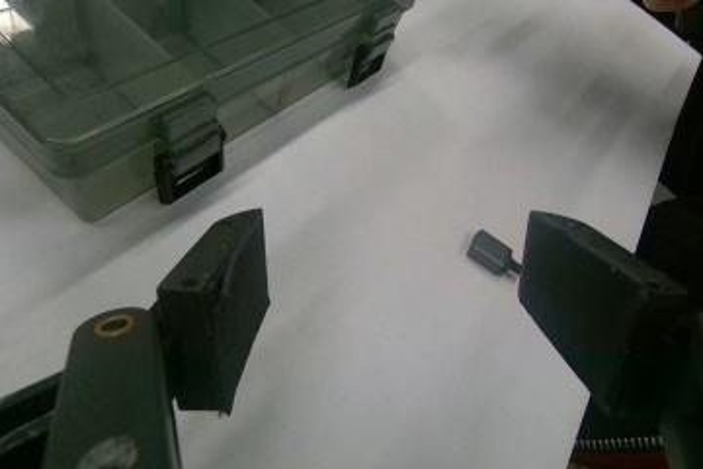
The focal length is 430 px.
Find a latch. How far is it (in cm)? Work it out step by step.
Location: (188, 161)
Edges: (155, 165), (223, 131)
Size in pixels = √((223 − 155)² + (165 − 131)²) = 76 px
Real size ≈ 2.6 cm
Depth = focal length × real size ÷ size in pixels = 430 × 2.6 ÷ 76 = 14.7 cm
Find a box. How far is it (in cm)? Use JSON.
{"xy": [118, 86], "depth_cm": 12.6}
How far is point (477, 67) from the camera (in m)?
0.285
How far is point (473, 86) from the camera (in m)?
0.271
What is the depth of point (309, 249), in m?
0.173
